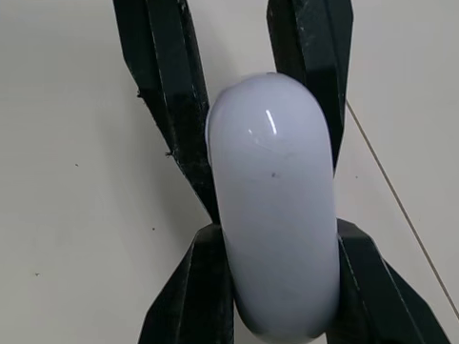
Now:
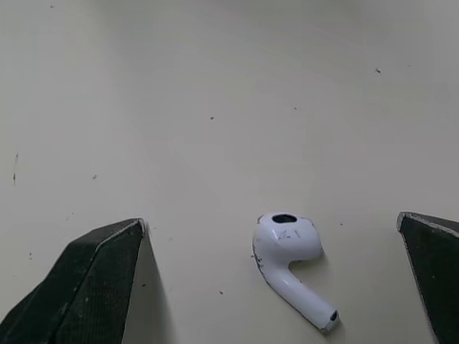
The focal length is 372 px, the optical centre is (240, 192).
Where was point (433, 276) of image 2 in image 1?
on the gripper
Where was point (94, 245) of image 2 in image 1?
on the gripper
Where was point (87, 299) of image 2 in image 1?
on the gripper
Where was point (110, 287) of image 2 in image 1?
on the gripper
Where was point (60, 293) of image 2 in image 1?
on the gripper
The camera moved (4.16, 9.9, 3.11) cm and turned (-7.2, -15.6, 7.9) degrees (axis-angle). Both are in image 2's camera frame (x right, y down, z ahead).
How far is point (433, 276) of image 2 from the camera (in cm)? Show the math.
In image 1: it moves with the camera, so can't triangulate
Estimated depth ≈ 8.2 cm
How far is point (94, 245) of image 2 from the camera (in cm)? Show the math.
In image 1: it moves with the camera, so can't triangulate
Estimated depth ≈ 7.3 cm
